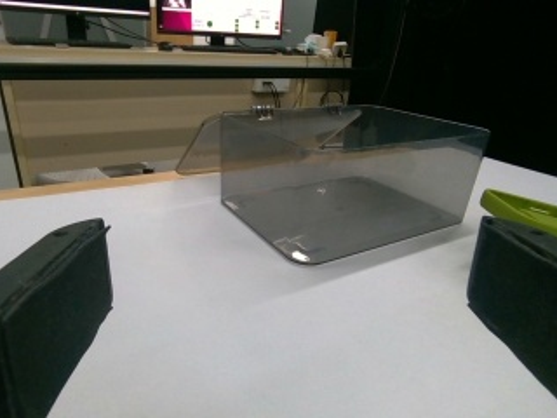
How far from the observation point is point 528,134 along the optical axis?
133.9 cm

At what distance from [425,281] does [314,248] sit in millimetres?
93

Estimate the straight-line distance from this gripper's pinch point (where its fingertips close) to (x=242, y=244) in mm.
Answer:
231

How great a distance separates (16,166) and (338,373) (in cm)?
141.1

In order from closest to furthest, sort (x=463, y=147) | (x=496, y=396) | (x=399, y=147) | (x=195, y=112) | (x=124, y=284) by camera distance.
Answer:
(x=496, y=396), (x=124, y=284), (x=399, y=147), (x=463, y=147), (x=195, y=112)

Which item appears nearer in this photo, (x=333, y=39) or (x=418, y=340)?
(x=418, y=340)

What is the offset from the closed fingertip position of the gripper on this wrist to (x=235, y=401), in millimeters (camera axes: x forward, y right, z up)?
(77, -22, -91)

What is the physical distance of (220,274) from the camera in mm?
294

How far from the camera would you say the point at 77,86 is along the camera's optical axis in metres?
1.262

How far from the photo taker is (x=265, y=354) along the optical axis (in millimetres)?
223

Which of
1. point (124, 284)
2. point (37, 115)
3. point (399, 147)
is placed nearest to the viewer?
point (124, 284)

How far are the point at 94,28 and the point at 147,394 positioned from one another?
2.148m

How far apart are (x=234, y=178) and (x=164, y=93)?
120.4 cm

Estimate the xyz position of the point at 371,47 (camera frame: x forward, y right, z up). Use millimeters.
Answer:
(1522, 364, 637)

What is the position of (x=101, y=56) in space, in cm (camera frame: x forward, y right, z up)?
(126.0, -61.5, 52.9)

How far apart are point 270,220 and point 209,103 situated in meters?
1.325

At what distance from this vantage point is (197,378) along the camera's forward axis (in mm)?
202

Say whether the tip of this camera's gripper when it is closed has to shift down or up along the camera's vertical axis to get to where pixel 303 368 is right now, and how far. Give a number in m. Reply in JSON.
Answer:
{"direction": "down", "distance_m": 0.083}

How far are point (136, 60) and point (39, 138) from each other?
444mm

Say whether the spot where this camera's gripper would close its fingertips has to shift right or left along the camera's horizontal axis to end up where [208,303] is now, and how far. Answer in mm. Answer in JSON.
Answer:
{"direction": "left", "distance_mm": 50}

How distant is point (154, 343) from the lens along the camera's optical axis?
22.1 cm

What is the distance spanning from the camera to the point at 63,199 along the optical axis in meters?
0.398

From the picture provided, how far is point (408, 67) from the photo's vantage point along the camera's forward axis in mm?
1538

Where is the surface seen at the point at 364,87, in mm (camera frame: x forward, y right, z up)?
(1607, 355, 505)

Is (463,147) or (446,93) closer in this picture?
(463,147)

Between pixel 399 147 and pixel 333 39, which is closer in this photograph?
pixel 399 147

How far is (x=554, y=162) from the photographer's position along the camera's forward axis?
128.4 centimetres
